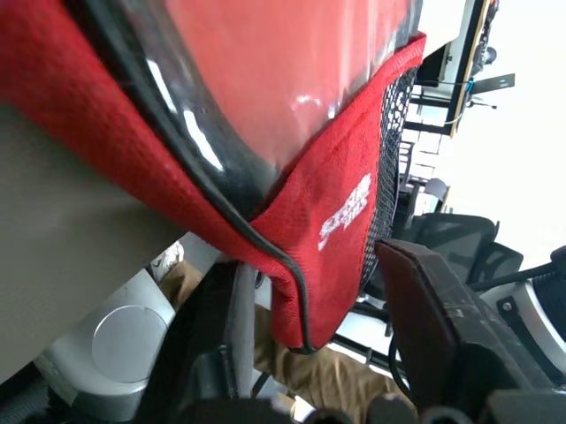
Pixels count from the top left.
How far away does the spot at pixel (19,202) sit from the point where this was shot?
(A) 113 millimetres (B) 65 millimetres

(B) 65 millimetres

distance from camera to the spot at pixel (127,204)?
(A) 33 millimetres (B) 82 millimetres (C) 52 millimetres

(B) 82 millimetres

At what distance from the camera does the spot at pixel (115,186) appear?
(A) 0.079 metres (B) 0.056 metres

(A) 0.079 metres

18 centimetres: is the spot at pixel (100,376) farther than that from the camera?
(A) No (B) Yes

(B) Yes

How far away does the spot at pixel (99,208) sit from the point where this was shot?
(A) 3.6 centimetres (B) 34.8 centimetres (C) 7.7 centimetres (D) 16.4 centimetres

(C) 7.7 centimetres

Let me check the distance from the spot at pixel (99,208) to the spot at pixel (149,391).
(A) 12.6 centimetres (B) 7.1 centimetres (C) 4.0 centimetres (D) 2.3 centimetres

(C) 4.0 centimetres

